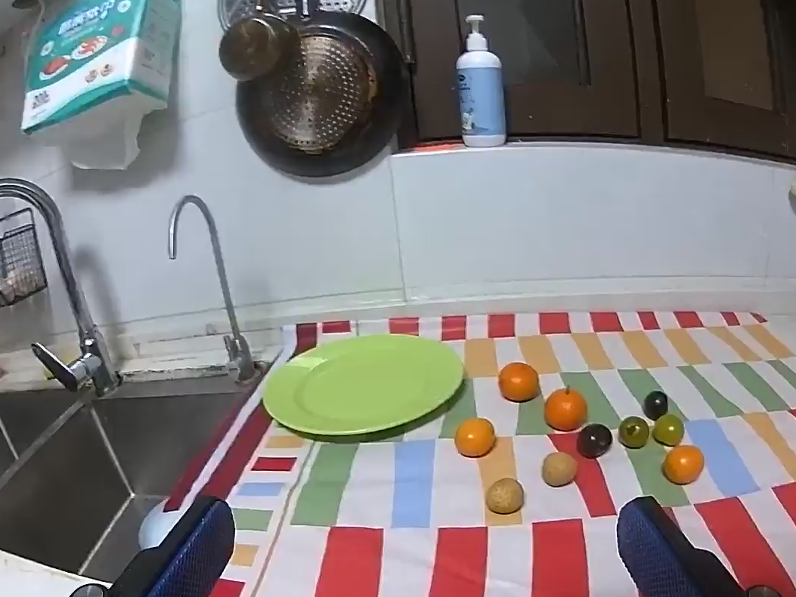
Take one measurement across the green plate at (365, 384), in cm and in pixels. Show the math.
Real span ≈ 21.8 cm
Edge pixels: (263, 399), (462, 370)
Span in the image = sqrt((462 - 263)^2 + (399 - 370)^2) = 201 px
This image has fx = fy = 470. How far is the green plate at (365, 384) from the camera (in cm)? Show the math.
Depth = focal length * real span / span in the image = 470 * 21.8 / 201 = 51.0 cm
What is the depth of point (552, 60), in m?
0.552
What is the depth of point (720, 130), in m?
0.561
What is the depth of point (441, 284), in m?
0.637
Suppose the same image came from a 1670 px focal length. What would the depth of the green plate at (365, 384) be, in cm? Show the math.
Depth = focal length * real span / span in the image = 1670 * 21.8 / 201 = 181.1 cm
